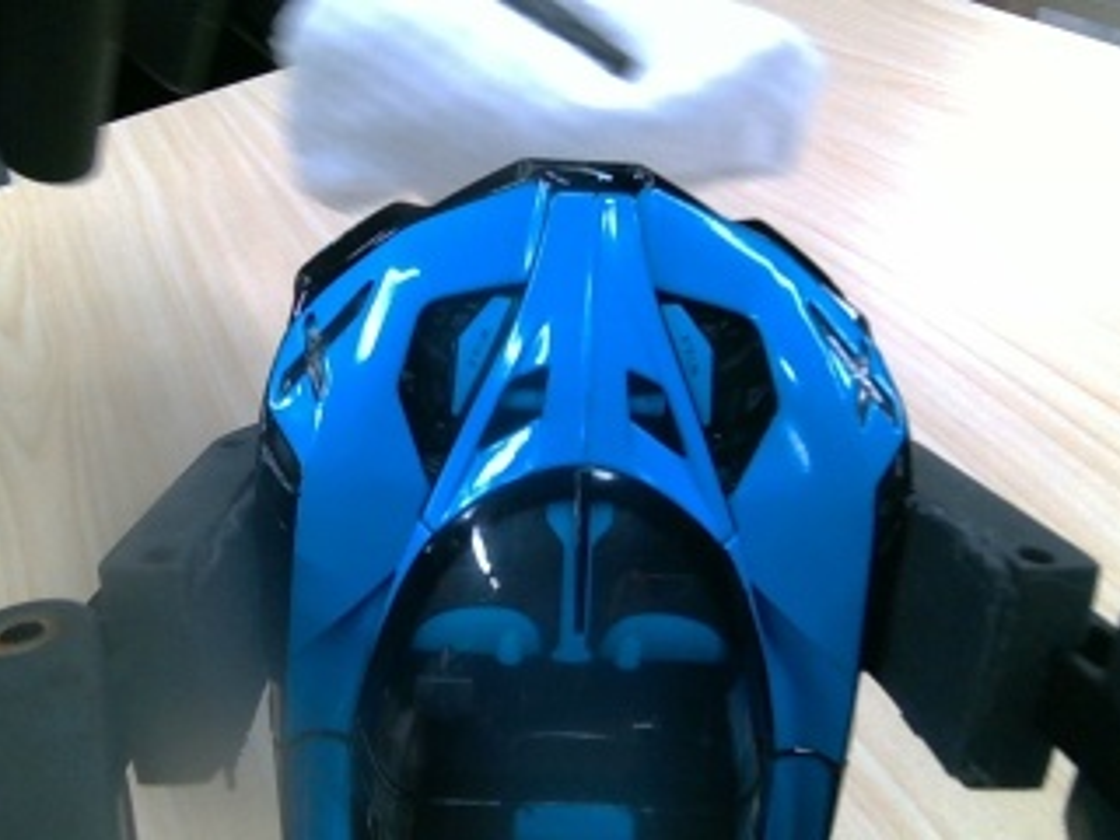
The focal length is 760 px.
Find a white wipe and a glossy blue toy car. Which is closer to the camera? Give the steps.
White wipe: at (442, 92), depth ≈ 11.5 cm
Glossy blue toy car: at (586, 432), depth ≈ 6.8 cm
Compare the depths: 6.8 < 11.5
Closer: glossy blue toy car
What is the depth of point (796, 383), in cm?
7.0
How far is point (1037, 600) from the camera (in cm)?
6.4
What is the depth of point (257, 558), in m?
0.076
